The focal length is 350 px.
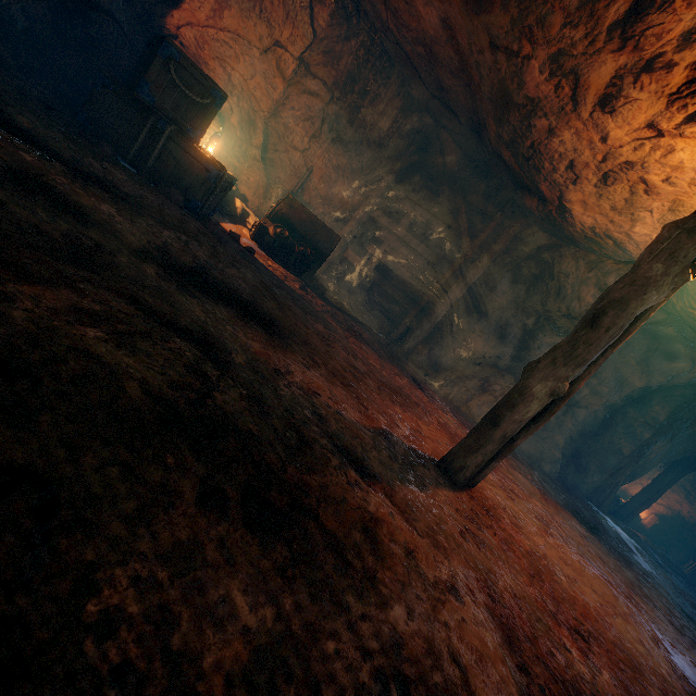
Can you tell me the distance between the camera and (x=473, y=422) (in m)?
7.86

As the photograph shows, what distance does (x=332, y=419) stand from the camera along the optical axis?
2736 millimetres

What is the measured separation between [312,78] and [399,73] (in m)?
2.21

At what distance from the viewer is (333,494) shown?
1.75 m

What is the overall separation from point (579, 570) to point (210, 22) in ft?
38.0

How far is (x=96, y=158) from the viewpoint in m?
3.79

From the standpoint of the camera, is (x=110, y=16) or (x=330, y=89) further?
(x=330, y=89)

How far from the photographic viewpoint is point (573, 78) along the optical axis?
435 centimetres

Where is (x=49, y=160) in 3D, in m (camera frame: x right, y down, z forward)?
(-2.41, -1.52, 2.81)

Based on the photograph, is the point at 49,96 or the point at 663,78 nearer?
the point at 663,78

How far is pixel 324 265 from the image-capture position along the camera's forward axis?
10.1 m

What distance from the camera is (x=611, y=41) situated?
375cm

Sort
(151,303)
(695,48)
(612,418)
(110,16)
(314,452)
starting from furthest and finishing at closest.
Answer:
(612,418) > (110,16) > (695,48) > (151,303) > (314,452)

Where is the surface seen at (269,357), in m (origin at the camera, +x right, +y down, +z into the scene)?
(-0.66, 0.08, 2.91)

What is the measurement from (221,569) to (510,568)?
266cm

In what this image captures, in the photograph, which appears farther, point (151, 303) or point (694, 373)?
point (694, 373)

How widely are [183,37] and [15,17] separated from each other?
10.3 ft

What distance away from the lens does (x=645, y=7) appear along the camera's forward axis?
11.2 ft

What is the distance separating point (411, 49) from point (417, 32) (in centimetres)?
67

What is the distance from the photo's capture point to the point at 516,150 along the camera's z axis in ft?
20.3

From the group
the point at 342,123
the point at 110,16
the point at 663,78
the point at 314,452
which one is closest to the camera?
the point at 314,452

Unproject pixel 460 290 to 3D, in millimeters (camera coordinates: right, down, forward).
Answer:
(2835, -1438, 8766)

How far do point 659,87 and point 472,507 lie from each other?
16.9ft
